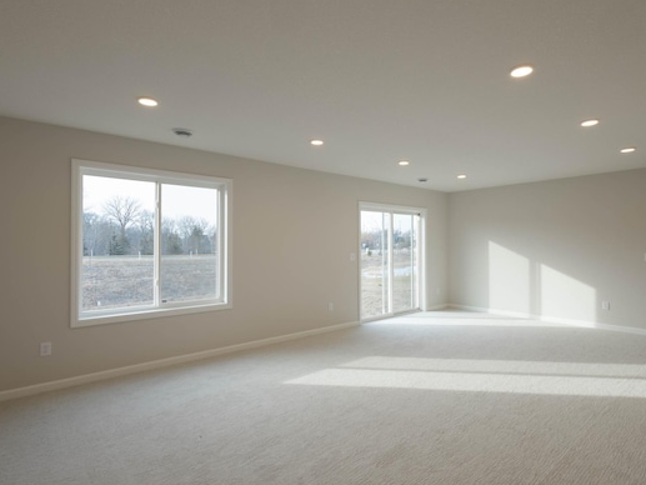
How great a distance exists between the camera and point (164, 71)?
2744mm

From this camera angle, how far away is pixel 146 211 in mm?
4664

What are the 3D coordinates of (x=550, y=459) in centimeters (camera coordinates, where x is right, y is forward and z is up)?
(145, 242, -138)

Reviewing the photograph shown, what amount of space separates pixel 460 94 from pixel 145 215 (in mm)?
3627

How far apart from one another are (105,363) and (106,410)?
3.16ft

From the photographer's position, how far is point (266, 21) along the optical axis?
6.90 ft

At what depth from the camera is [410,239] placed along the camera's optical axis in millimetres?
7790

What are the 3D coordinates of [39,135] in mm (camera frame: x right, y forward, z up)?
(-2683, 3876, 1014)

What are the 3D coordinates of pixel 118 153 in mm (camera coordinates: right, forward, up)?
(-2184, 4324, 956)

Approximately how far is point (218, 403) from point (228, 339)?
5.49 ft

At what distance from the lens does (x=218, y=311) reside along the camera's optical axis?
5008mm

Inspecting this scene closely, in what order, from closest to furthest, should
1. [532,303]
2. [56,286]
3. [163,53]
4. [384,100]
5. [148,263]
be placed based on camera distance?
[163,53], [384,100], [56,286], [148,263], [532,303]

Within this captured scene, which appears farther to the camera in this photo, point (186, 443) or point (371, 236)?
point (371, 236)

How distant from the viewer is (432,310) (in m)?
7.88

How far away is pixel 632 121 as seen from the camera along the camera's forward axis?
358 cm

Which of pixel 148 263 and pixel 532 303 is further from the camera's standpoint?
pixel 532 303

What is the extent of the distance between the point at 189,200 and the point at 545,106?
3.99m

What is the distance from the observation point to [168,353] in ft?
15.1

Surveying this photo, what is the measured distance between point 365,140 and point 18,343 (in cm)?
390

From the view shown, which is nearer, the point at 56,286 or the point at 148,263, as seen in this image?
the point at 56,286

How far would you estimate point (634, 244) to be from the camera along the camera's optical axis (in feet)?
18.9

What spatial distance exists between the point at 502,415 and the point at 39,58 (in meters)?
4.15

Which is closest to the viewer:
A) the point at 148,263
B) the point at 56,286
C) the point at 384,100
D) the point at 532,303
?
the point at 384,100
